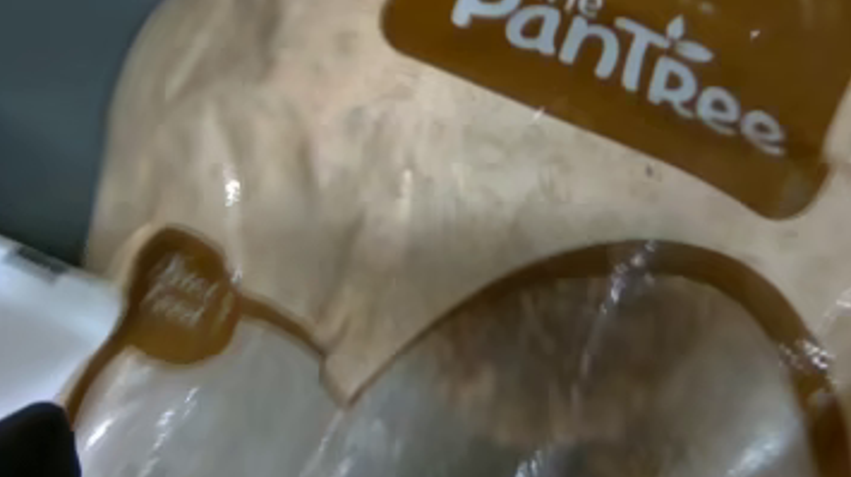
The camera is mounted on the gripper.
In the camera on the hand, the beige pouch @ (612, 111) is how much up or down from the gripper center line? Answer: 2.5 cm up.
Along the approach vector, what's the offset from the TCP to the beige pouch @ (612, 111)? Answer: 5.0 cm.
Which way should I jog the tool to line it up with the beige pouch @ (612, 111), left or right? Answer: Right.
